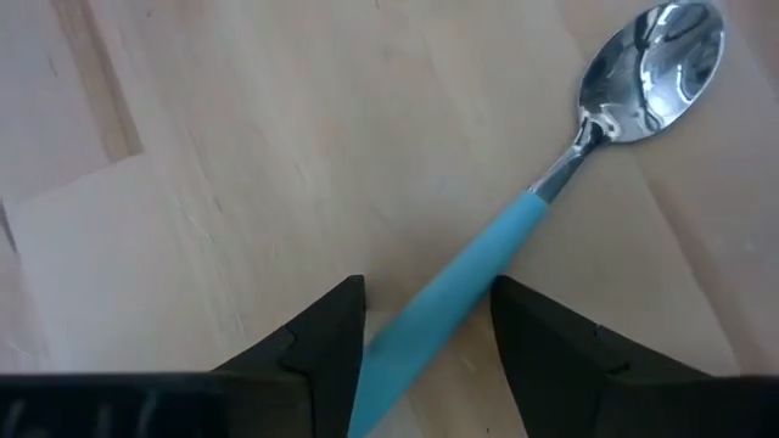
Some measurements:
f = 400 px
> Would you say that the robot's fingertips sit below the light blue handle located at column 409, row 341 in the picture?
No
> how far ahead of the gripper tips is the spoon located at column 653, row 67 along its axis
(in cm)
0.6 centimeters
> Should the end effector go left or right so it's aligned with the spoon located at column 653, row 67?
Right
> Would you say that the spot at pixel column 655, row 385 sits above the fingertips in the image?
No
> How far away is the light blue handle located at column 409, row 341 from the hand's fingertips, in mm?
21 millimeters
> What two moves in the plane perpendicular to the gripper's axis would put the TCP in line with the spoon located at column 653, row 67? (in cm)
5.3 centimeters to the right, 5.8 centimeters up
